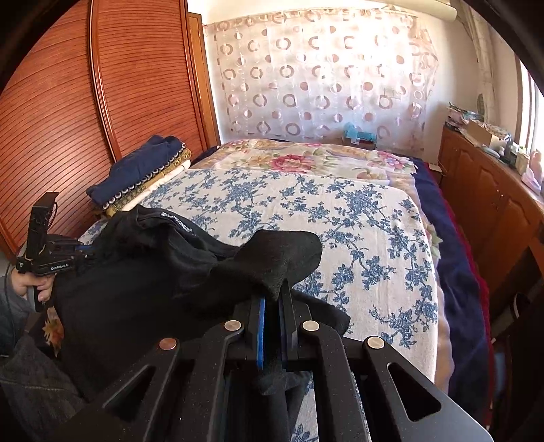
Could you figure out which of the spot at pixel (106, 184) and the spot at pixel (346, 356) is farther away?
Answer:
the spot at pixel (106, 184)
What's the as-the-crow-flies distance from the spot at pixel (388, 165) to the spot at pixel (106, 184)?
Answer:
roughly 123.3 centimetres
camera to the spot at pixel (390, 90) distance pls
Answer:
roughly 128.6 centimetres
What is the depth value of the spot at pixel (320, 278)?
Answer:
roughly 21.3 centimetres
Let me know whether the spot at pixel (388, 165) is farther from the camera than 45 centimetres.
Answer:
yes
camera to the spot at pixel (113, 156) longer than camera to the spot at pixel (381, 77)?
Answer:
no
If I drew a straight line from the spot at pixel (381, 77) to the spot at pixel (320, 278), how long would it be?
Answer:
roughly 191.0 centimetres
